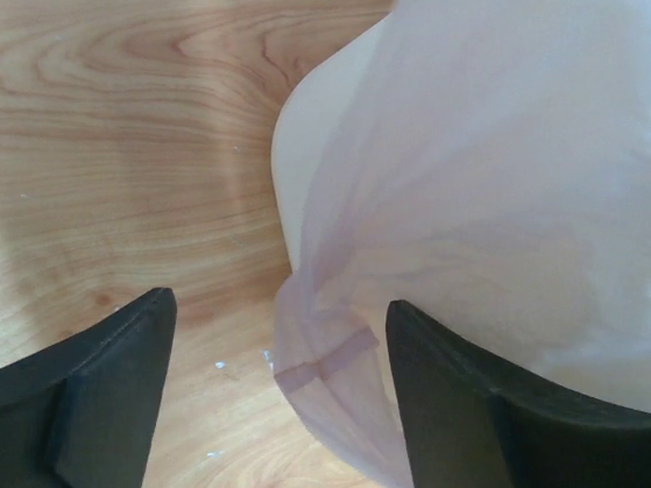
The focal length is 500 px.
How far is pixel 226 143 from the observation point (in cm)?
21.9

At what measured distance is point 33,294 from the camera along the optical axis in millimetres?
181

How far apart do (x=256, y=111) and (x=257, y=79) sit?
0.047 feet

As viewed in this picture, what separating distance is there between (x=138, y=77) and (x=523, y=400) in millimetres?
185

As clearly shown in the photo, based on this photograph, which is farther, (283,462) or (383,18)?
(383,18)

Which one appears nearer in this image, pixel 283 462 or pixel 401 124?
pixel 401 124

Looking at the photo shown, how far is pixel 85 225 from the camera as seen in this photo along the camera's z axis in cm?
19.0

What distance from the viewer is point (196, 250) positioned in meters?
0.213

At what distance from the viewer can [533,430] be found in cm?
6.6

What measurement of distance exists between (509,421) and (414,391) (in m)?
0.049

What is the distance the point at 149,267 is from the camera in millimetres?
203

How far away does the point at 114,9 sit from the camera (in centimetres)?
19.4

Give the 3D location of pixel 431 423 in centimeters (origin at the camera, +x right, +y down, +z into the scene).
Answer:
(2.2, 3.8, 10.8)

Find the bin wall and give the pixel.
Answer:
[304,145]

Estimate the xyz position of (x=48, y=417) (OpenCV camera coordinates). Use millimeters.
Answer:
(-40, 25, 69)

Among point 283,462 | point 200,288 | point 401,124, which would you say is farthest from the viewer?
point 283,462

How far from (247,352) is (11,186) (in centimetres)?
11.9

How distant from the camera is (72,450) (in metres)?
0.077
